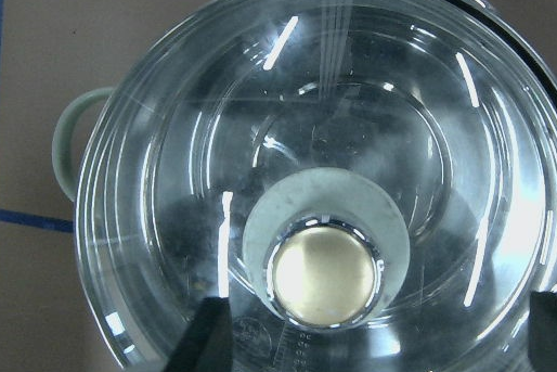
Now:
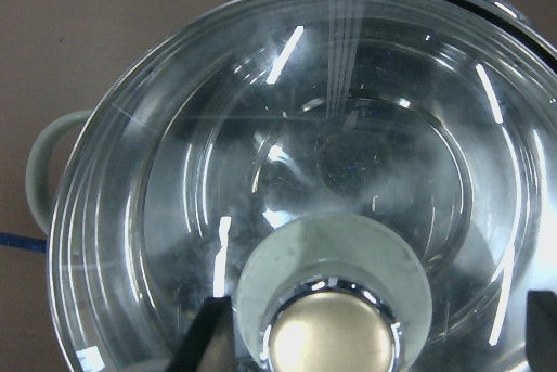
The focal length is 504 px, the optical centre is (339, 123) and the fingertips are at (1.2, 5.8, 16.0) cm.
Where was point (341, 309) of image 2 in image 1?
[332, 241]
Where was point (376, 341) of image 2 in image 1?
[361, 267]
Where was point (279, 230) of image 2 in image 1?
[278, 183]
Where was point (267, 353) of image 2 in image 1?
[270, 283]
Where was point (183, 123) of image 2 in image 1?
[189, 105]
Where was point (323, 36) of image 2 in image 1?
[316, 25]
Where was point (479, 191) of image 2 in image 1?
[457, 167]
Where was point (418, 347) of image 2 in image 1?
[398, 285]
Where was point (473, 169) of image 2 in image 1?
[452, 148]
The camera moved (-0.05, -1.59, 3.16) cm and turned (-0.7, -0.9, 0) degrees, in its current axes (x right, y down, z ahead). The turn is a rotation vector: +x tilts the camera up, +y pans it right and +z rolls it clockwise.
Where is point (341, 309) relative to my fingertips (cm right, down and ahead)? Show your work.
Same point in image 1: (332, 241)
Lens distortion: small
Without the rotation = (332, 241) rotated by (0.7, 0.9, 0) degrees = (340, 235)
Disparity in y = 235 − 309 = -74 px
Pixels from centre = 235 − 123 = 112 px
Depth = (focal length × move down − pixels from centre × move ahead) ÷ disparity = (504 × (-1.59) − 112 × 3.16) ÷ (-74) = (-801.36 − 353.92) ÷ (-74) = -1155.28 ÷ (-74) = 15.6 cm
Right of the camera = (x − centre x) × depth ÷ focal length = (341 − 339) × 15.6 ÷ 504 = 0.1 cm
Down from the camera = (y − centre y) × depth ÷ focal length = (309 − 123) × 15.6 ÷ 504 = 5.8 cm
Offset = (right, down, depth) − fingertips = (0.1, 5.8, 15.6) − (1.2, 5.8, 16.0) = (-1.1, 0.0, -0.4) cm
Between the fingers? yes
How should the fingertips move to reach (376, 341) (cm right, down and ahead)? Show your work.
Same point in image 1: (361, 267)
Lens distortion: small
Without the rotation = (361, 267) rotated by (0.7, 0.9, 0) degrees = (369, 260)
Disparity in y = 260 − 341 = -81 px
Pixels from centre = 260 − 123 = 137 px
Depth = (focal length × move down − pixels from centre × move ahead) ÷ disparity = (504 × (-1.59) − 137 × 3.16) ÷ (-81) = (-801.36 − 432.92) ÷ (-81) = -1234.28 ÷ (-81) = 15.2 cm
Right of the camera = (x − centre x) × depth ÷ focal length = (376 − 339) × 15.2 ÷ 504 = 1.1 cm
Down from the camera = (y − centre y) × depth ÷ focal length = (341 − 123) × 15.2 ÷ 504 = 6.6 cm
Offset = (right, down, depth) − fingertips = (1.1, 6.6, 15.2) − (1.2, 5.8, 16.0) = (-0.1, 0.8, -0.8) cm
Between the fingers? yes
